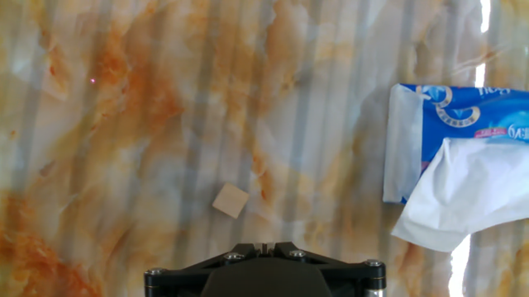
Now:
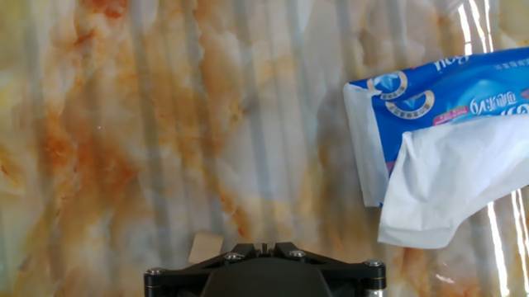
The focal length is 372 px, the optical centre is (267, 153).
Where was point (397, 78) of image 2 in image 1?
[444, 92]
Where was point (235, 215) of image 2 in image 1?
[262, 177]
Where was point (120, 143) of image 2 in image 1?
[173, 78]
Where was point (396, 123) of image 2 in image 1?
[441, 127]
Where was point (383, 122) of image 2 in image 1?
[429, 124]
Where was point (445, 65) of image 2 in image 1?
[487, 92]
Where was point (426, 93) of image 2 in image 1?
[473, 108]
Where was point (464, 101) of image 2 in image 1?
[504, 124]
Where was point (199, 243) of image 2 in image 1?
[226, 192]
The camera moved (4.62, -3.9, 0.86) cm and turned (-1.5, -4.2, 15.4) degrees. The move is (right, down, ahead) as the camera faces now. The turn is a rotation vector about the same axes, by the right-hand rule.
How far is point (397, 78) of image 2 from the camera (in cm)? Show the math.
In image 1: (444, 92)
Lens distortion: small
Corrected for the turn = (444, 92) rotated by (1.5, 4.2, -15.4) degrees = (454, 29)
Disparity in x = 454 - 397 = 57 px
Pixels from centre = 454 - 267 = 187 px
Depth = (focal length * move right - pixels from centre * move ahead) / disparity = (372 * 4.62 - 187 * 0.86) / 57 = (1718.64 - 160.82) / 57 = 1557.82 / 57 = 27.3 cm
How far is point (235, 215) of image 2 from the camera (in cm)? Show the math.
In image 1: (262, 177)
Lens distortion: small
Corrected for the turn = (262, 177) rotated by (1.5, 4.2, -15.4) degrees = (294, 164)
Disparity in x = 294 - 235 = 59 px
Pixels from centre = 294 - 267 = 27 px
Depth = (focal length * move right - pixels from centre * move ahead) / disparity = (372 * 4.62 - 27 * 0.86) / 59 = (1718.64 - 23.22) / 59 = 1695.42 / 59 = 28.7 cm
